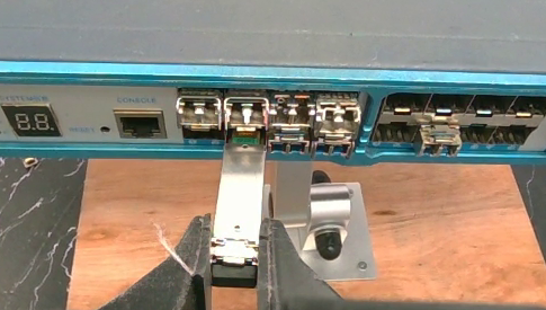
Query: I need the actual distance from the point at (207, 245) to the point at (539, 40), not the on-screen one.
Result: About 129 millimeters
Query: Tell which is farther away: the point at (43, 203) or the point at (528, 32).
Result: The point at (43, 203)
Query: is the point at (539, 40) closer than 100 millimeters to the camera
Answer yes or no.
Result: No
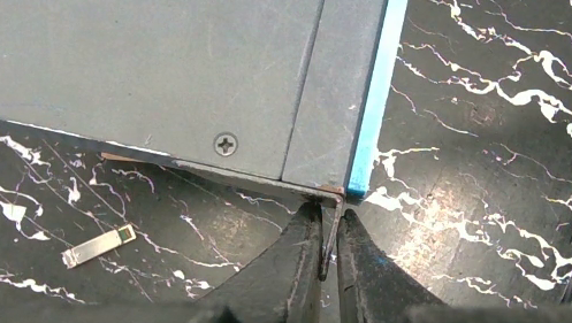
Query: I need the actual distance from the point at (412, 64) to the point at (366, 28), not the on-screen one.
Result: About 349 millimeters
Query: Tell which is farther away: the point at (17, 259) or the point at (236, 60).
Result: The point at (17, 259)
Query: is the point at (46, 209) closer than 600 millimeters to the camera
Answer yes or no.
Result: Yes
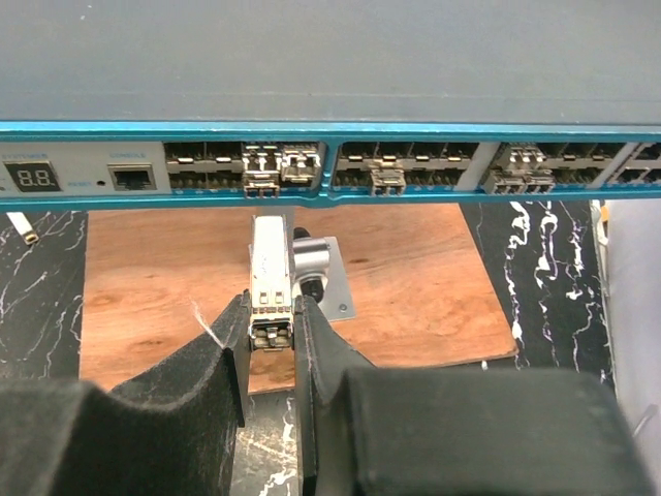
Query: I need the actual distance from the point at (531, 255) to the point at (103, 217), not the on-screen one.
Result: About 510 millimeters
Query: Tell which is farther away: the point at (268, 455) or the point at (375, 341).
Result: The point at (375, 341)
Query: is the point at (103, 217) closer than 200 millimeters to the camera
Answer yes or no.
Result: No
